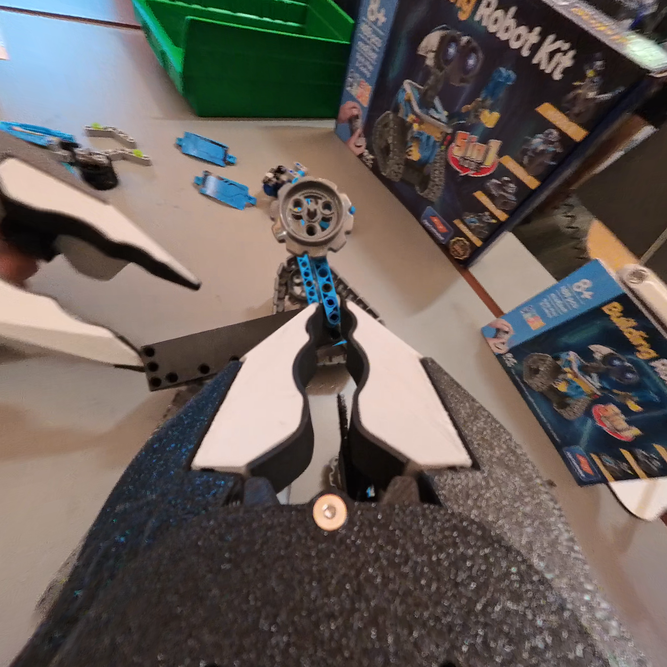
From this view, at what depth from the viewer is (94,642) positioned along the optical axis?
38 millimetres

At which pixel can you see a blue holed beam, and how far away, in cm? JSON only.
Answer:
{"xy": [324, 288], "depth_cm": 14.3}

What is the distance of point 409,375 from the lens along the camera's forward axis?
0.289 ft

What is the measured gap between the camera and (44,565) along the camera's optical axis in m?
0.157

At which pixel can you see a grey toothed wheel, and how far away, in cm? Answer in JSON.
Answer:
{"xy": [312, 216], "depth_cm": 12.8}

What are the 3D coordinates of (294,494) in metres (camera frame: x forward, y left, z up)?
(0.208, 0.029, -0.120)

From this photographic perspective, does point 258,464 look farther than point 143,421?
No

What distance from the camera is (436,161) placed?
353mm

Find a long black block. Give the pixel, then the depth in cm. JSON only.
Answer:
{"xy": [202, 353], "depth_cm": 15.5}

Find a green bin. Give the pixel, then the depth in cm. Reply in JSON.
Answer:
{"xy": [260, 61], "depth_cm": 36.2}

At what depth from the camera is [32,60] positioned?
1.138 feet

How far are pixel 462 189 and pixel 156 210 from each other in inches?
13.81

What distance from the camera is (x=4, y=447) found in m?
0.175

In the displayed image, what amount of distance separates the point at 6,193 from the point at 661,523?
578 mm

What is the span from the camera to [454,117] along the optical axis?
12.32 inches

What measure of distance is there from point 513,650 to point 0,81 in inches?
23.09

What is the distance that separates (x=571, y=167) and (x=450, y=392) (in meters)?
0.313

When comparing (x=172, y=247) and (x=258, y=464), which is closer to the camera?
(x=258, y=464)

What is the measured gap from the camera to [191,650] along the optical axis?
3.7cm

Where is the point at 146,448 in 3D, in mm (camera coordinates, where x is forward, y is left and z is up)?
(67, 45, -28)
